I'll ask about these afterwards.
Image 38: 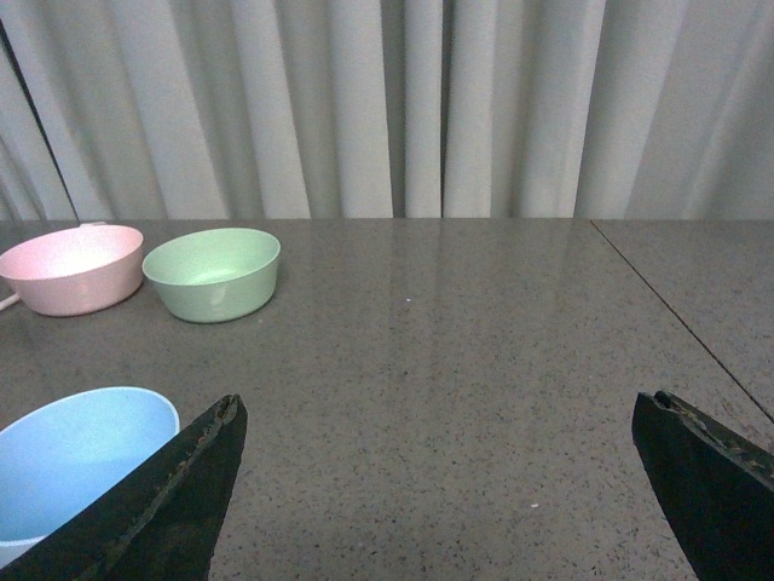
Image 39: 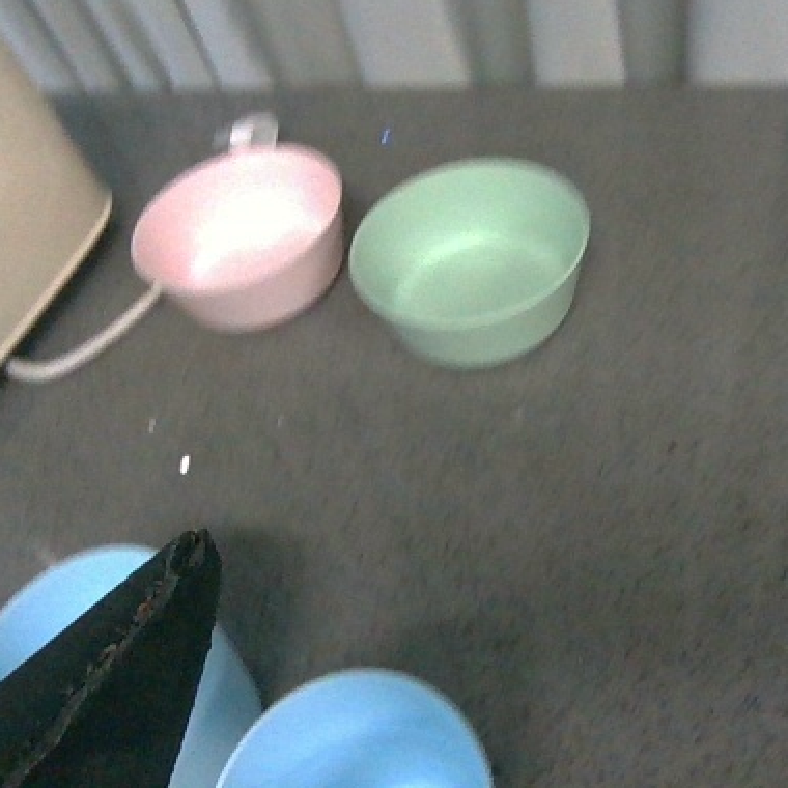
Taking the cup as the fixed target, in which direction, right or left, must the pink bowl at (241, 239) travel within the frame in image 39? Right
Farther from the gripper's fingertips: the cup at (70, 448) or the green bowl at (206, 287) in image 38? The green bowl
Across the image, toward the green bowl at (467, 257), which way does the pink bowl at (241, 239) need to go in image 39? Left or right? Right
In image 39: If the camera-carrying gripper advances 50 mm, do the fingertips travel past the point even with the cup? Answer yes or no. No
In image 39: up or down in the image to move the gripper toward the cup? Down
